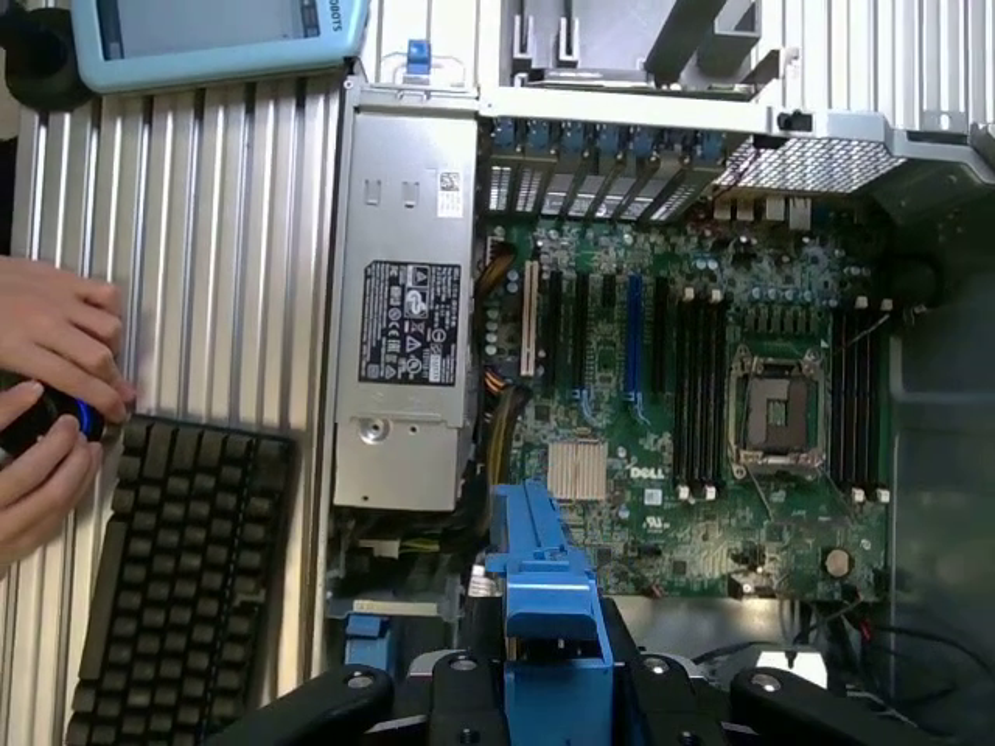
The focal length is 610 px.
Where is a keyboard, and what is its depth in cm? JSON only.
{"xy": [171, 591], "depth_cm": 44.2}
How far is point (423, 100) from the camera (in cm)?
32.3
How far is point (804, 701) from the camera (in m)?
0.089
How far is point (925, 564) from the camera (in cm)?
43.8
